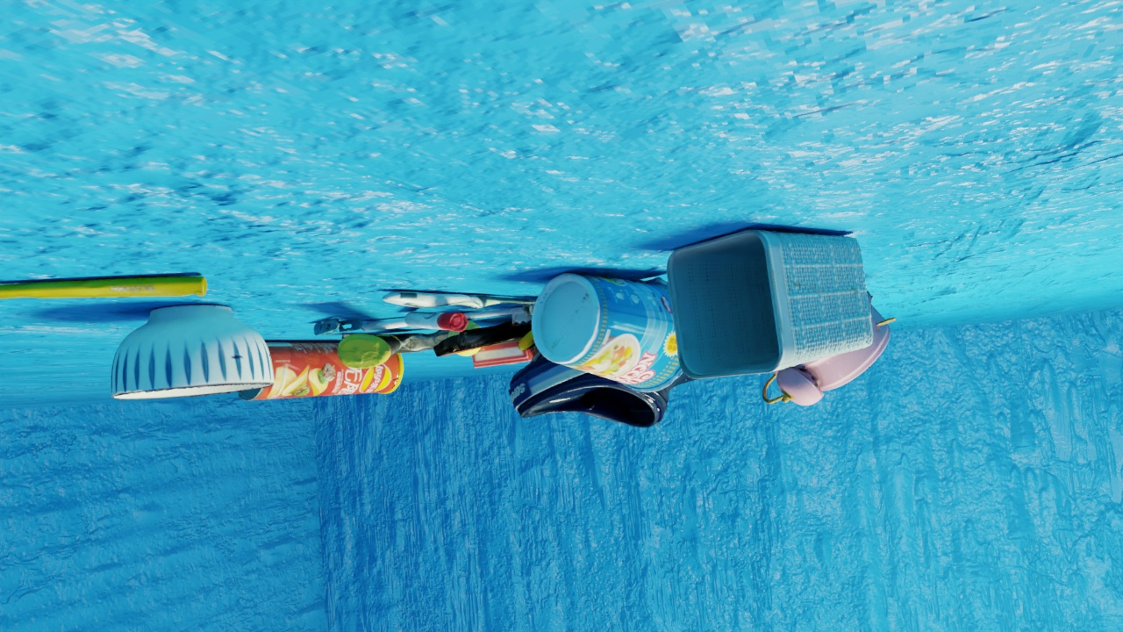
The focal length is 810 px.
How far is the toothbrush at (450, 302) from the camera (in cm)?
69.3
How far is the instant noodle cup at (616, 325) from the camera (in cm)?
65.0
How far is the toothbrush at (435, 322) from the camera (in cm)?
82.7
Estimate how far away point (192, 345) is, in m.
0.596
